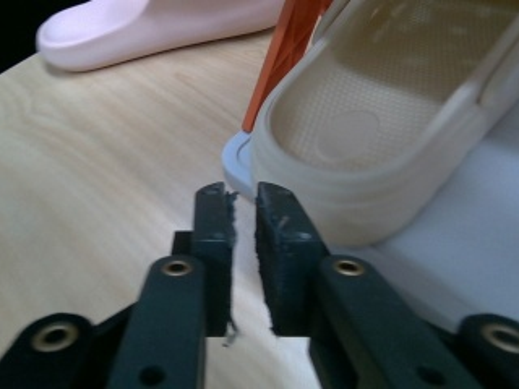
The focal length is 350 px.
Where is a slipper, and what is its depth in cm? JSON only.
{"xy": [416, 68], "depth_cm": 19.6}
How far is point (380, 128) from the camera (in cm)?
17.1
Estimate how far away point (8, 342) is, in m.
0.18
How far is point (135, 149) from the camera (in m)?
0.25
